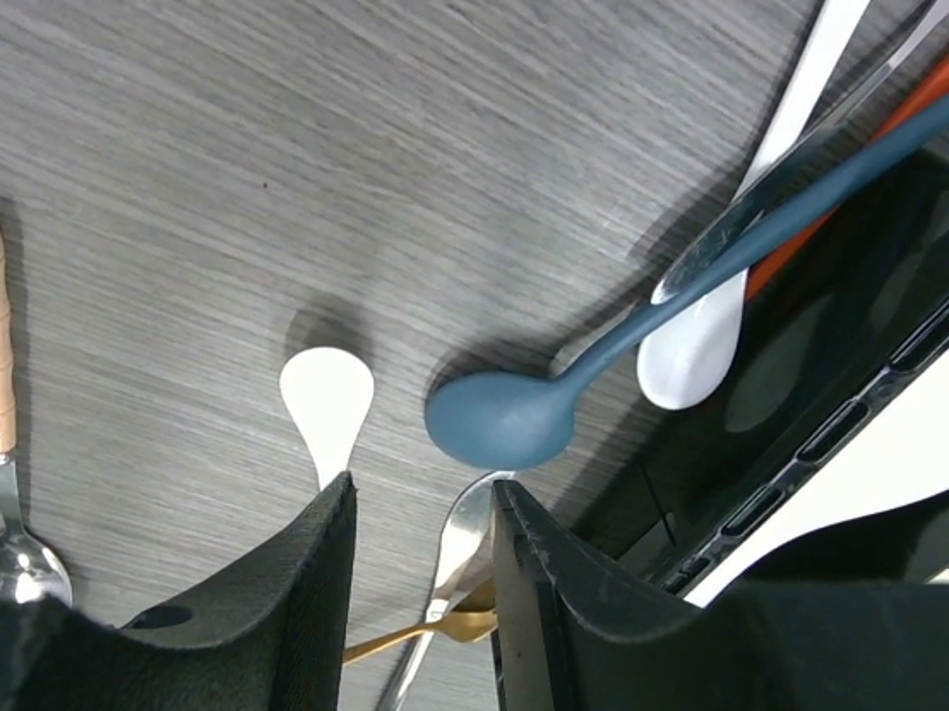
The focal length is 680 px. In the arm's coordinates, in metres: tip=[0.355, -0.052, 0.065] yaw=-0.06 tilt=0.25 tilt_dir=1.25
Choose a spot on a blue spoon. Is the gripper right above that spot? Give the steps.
Blue spoon: at (489, 420)
Going straight down, the gripper lands at: (417, 362)
Error right in the image ≈ 0.019 m
Error up in the image ≈ -0.012 m
Image right, in the arm's axes = (cos(yaw), sin(yaw)) = (cos(-0.06), sin(-0.06)) = (0.998, -0.060)
Image up, in the arm's axes = (-sin(yaw), cos(yaw)) = (0.060, 0.998)
Move = error right · image right + error up · image up = 0.019 · (0.998, -0.060) + (-0.012) · (0.060, 0.998) = (0.018, -0.013) m
Target = tip + move = (0.355, -0.052) + (0.018, -0.013) = (0.373, -0.065) m
Distance to move = √(0.018² + (-0.013)²) = 0.022 m
Lined up (within 0.02 m)? 0.022 ≥ 0.02, so no
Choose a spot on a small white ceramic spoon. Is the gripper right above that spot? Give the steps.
Small white ceramic spoon: at (326, 382)
Going straight down, the gripper lands at: (417, 362)
Error right in the image ≈ -0.025 m
Error up in the image ≈ 0.001 m
Image right, in the arm's axes = (cos(yaw), sin(yaw)) = (cos(-0.06), sin(-0.06)) = (0.998, -0.060)
Image up, in the arm's axes = (-sin(yaw), cos(yaw)) = (0.060, 0.998)
Move = error right · image right + error up · image up = -0.025 · (0.998, -0.060) + 0.001 · (0.060, 0.998) = (-0.025, 0.002) m
Target = tip + move = (0.355, -0.052) + (-0.025, 0.002) = (0.330, -0.050) m
Distance to move = √((-0.025)² + 0.002²) = 0.025 m
Lined up (within 0.02 m)? 0.025 ≥ 0.02, so no
